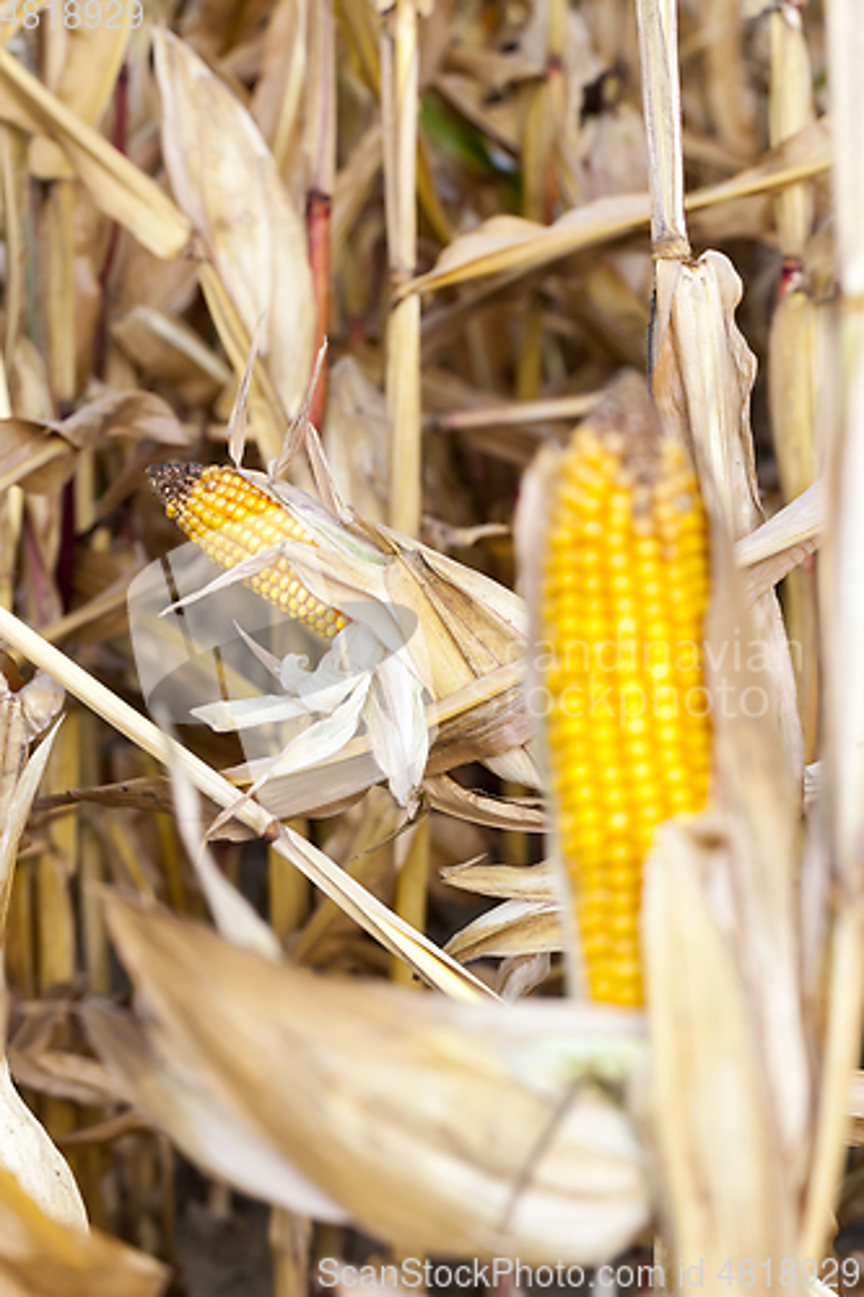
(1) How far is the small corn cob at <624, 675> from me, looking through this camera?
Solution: approx. 415 mm
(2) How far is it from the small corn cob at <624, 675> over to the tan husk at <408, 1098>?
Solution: approx. 128 mm
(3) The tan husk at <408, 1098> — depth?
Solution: approx. 383 mm
